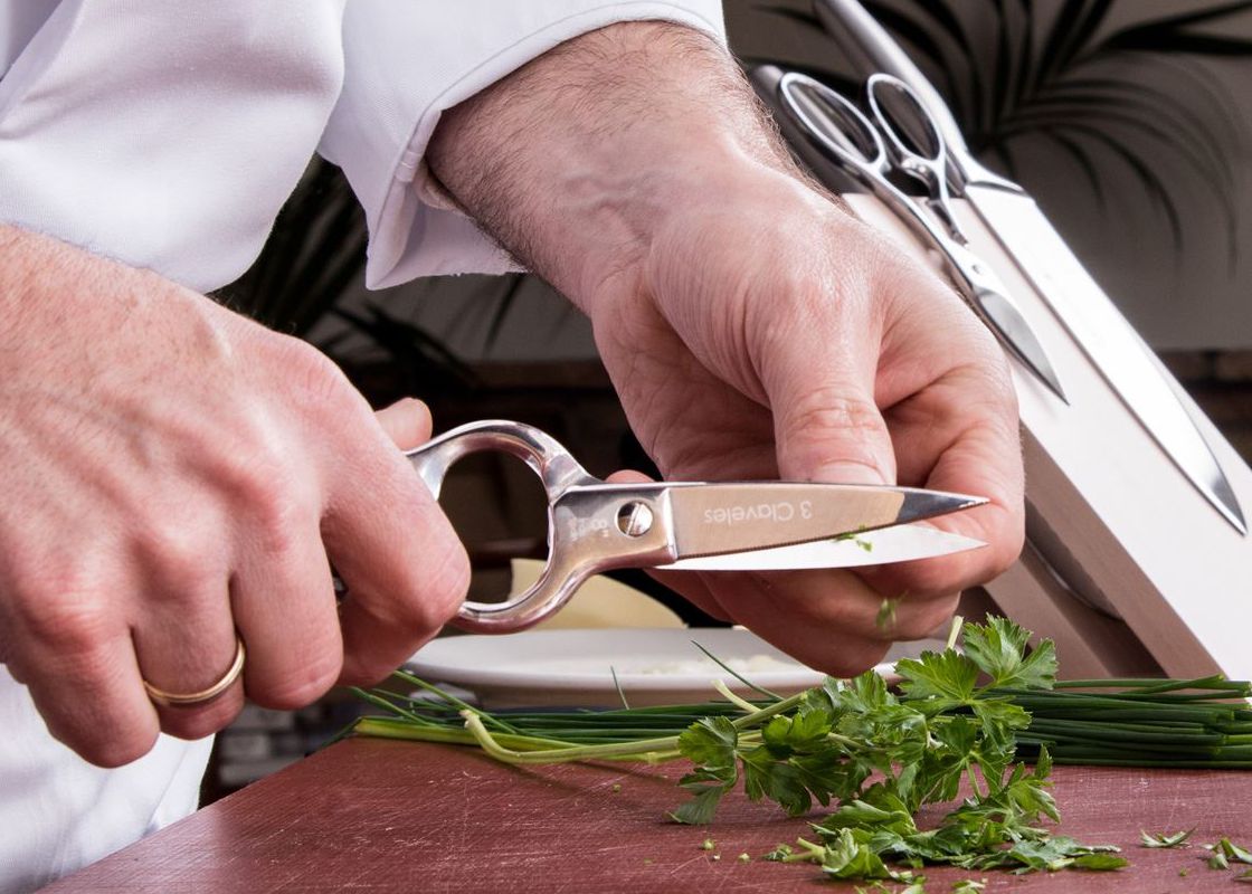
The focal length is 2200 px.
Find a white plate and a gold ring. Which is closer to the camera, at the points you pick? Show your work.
White plate: pixel (623, 657), depth ≈ 84.5 cm
Gold ring: pixel (204, 693), depth ≈ 50.0 cm
Depths: 50.0 < 84.5
Closer to the camera: gold ring
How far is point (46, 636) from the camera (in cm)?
47.4
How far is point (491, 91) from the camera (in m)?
0.74
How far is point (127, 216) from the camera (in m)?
0.65
